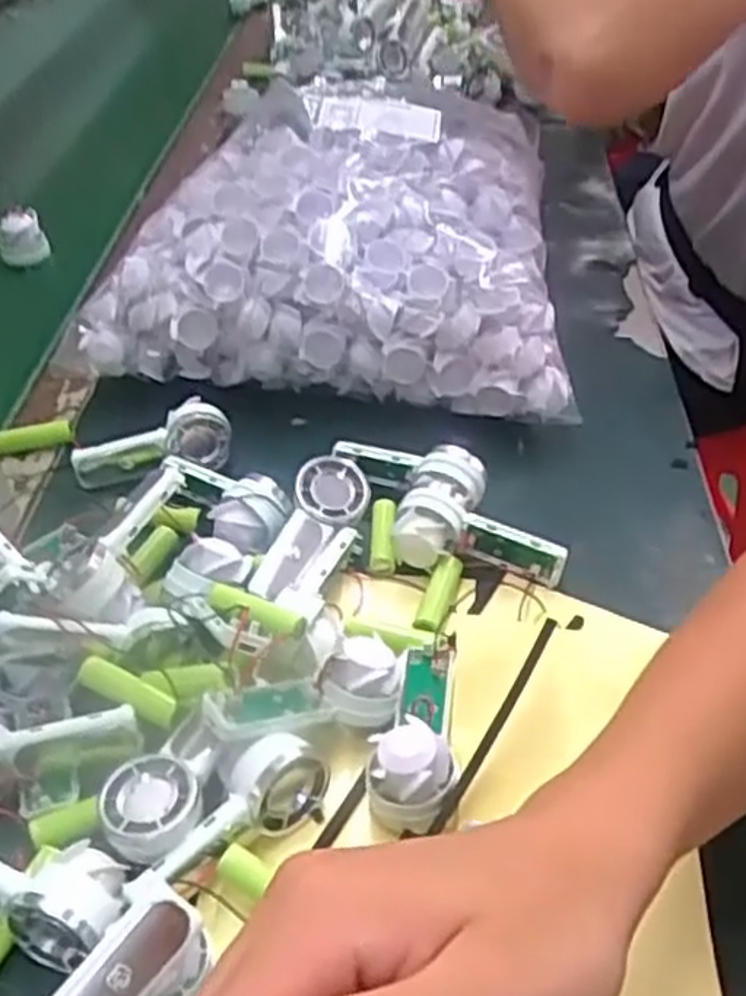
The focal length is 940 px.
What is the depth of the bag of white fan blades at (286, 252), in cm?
65.2
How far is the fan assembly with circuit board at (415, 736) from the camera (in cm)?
42.2
